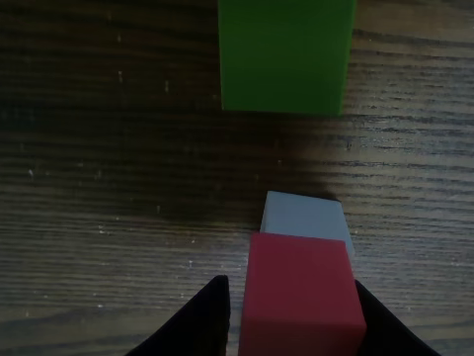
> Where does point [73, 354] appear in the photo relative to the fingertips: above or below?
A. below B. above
A. below
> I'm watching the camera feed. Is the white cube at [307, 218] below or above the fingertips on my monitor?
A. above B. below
A. above
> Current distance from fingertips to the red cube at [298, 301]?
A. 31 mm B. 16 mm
A. 31 mm
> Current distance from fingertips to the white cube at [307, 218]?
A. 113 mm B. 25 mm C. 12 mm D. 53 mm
B. 25 mm
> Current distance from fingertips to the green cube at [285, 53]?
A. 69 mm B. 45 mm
A. 69 mm
